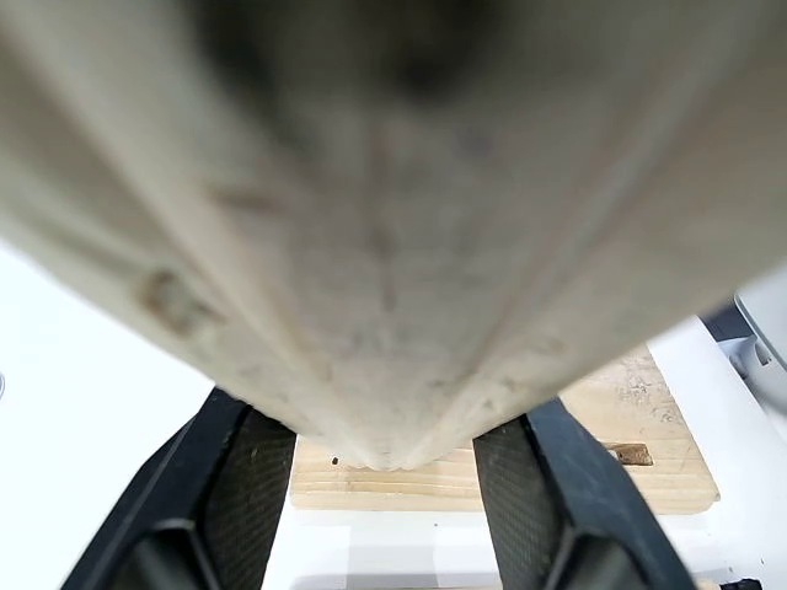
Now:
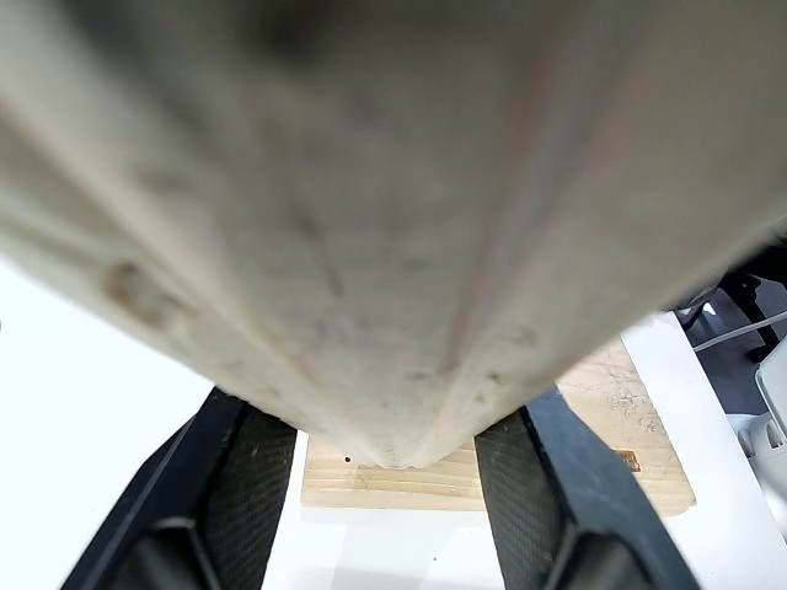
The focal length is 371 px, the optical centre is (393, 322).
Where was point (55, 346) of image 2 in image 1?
[69, 390]
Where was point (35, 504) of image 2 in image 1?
[68, 526]
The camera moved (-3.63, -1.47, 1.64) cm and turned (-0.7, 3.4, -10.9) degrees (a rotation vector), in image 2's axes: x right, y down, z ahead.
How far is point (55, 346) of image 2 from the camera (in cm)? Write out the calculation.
Match in image 1: (69, 390)
Lens distortion: small
Corrected for the turn = (69, 390) rotated by (0.7, -3.4, 10.9) degrees = (21, 321)
Parallax in x = 21 - 55 = -34 px
Pixels from centre = 21 - 393 = -372 px
Depth = (focal length * move right - pixels from centre * move ahead) / parallax = (371 * (-3.63) - (-372) * 1.64) / (-34) = (-1346.73 - (-610.08)) / (-34) = -736.65 / (-34) = 21.7 cm
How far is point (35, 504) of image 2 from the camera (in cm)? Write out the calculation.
Match in image 1: (68, 526)
Lens distortion: small
Corrected for the turn = (68, 526) rotated by (0.7, -3.4, 10.9) degrees = (-6, 462)
Parallax in y = 462 - 504 = -42 px
Pixels from centre = 462 - 322 = 140 px
Depth = (focal length * move down - pixels from centre * move ahead) / parallax = (371 * (-1.47) - 140 * 1.64) / (-42) = (-545.37 - 229.6) / (-42) = -774.97 / (-42) = 18.5 cm
